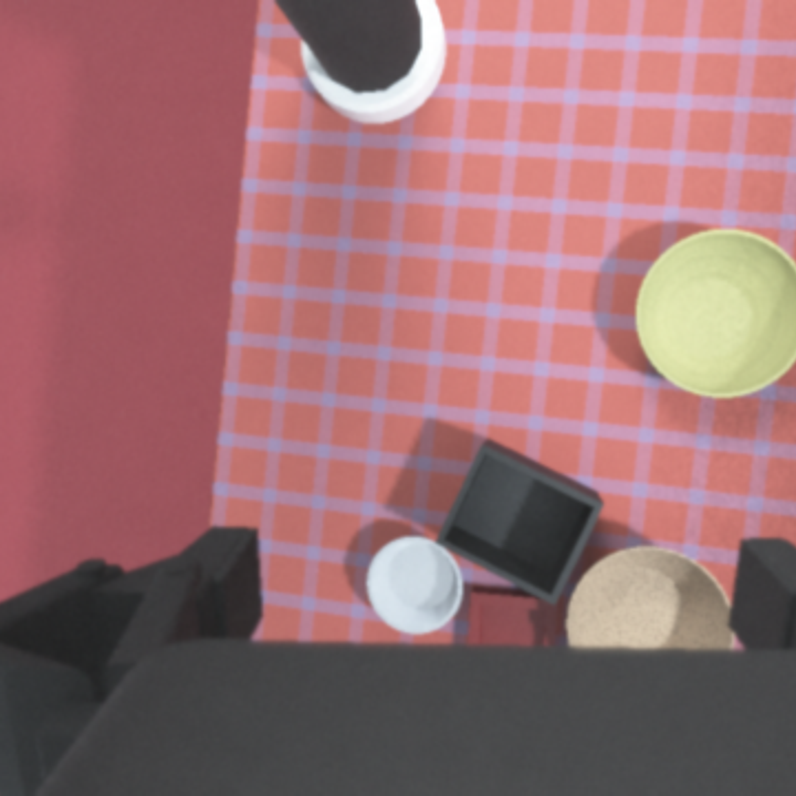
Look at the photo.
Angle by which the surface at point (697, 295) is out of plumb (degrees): 88
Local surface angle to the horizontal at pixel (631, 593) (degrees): 0
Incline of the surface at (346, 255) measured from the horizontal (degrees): 0
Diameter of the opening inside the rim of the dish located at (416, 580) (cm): 5
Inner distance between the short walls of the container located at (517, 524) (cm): 7
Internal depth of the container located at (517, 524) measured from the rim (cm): 4
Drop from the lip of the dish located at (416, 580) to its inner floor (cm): 2
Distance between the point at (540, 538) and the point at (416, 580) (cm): 8
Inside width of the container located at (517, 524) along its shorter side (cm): 6
